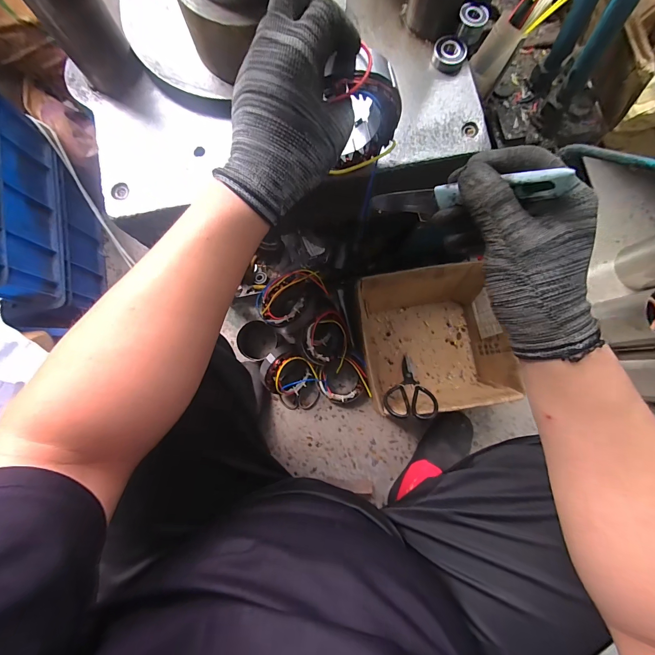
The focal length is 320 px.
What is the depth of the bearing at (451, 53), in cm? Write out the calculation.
Endpoints: (449, 35), (449, 75)
True size ≈ 4.9 cm
Apparent size = 75 - 35 = 40 px
Depth = focal length * true size / apparent size = 320 * 4.9 / 40 = 39.2 cm
